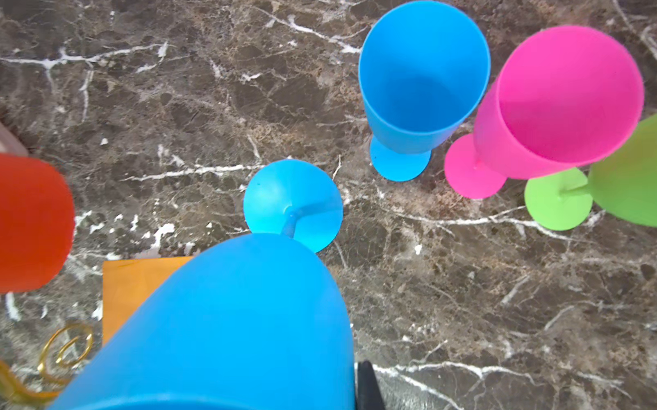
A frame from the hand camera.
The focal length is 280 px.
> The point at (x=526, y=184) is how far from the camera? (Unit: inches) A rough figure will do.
12
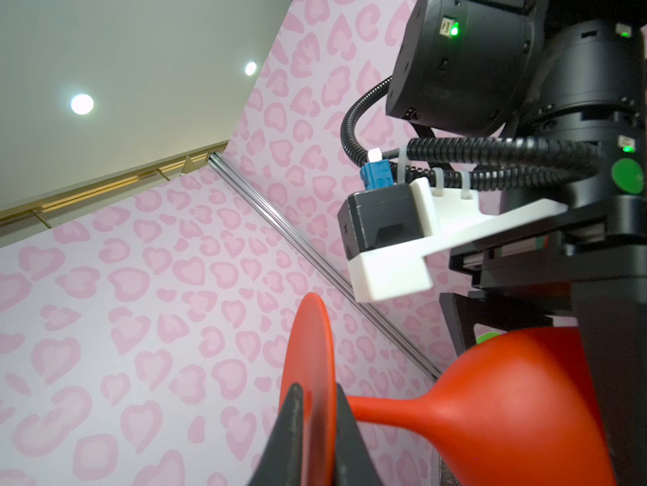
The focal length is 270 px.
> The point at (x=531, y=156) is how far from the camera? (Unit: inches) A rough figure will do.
4
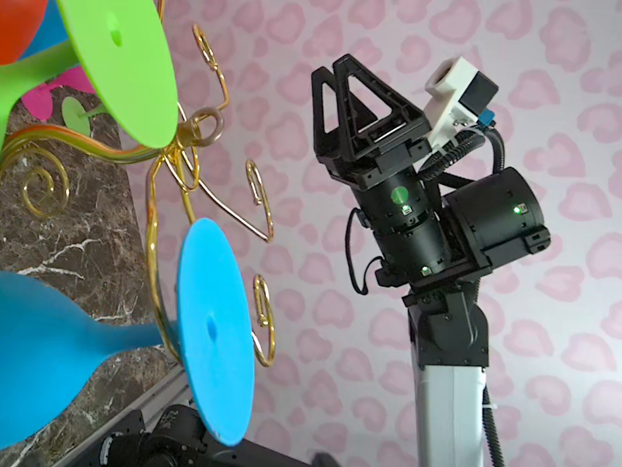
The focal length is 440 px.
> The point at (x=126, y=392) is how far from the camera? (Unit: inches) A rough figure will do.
26
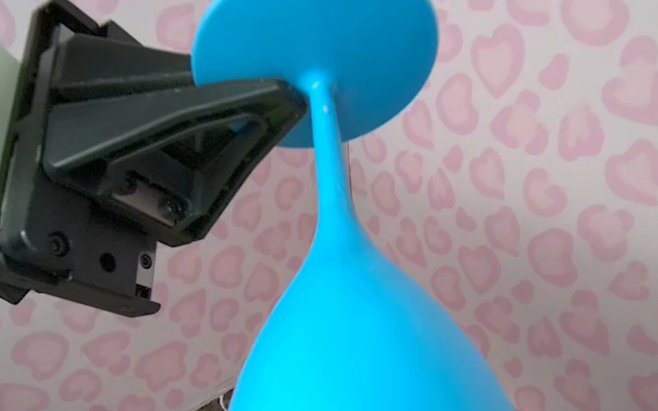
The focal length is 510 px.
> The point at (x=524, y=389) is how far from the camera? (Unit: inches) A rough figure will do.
29
